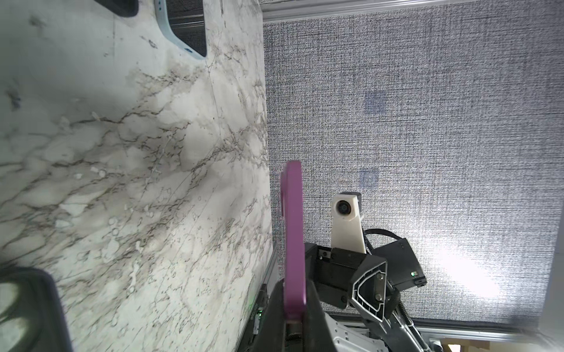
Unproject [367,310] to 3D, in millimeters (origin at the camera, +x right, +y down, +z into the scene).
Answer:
(79, 124, 200)

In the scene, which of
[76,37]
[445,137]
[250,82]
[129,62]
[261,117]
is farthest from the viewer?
[445,137]

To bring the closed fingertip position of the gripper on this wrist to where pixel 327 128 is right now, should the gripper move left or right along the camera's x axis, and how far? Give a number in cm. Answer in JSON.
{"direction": "right", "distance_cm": 13.2}

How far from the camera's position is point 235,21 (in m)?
0.373

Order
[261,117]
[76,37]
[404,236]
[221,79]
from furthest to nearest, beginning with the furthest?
1. [404,236]
2. [261,117]
3. [221,79]
4. [76,37]

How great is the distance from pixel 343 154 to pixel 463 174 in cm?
39.2

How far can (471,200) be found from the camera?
2.152 ft

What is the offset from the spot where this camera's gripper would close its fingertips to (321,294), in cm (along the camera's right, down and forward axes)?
(4.4, 9.3, 17.0)

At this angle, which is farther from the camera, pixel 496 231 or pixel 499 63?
pixel 496 231

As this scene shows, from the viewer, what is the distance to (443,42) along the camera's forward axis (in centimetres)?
59.6

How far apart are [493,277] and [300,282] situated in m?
0.985

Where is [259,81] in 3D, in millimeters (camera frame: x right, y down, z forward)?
(-82, -252, 534)

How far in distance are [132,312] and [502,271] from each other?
1.033 meters

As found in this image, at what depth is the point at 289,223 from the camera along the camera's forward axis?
0.255 ft

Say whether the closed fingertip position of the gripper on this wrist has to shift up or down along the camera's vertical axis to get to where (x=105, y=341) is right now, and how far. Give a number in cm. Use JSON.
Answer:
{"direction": "down", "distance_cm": 5.2}

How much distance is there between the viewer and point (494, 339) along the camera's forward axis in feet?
2.290

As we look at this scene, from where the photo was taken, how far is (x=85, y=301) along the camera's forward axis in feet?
0.407

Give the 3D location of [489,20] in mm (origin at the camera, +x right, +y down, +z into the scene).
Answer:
(586, -441, 578)

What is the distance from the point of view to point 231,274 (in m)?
0.339

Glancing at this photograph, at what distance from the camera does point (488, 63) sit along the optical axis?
1.945 ft

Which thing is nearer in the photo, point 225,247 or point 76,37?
point 76,37

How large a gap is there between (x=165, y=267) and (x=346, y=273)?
8.20 inches

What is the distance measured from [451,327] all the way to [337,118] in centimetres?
81.7

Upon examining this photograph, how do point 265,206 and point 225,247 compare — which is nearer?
point 225,247

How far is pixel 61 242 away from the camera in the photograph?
0.113 metres

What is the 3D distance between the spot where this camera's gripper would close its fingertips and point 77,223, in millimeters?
135

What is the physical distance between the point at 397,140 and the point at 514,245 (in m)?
0.524
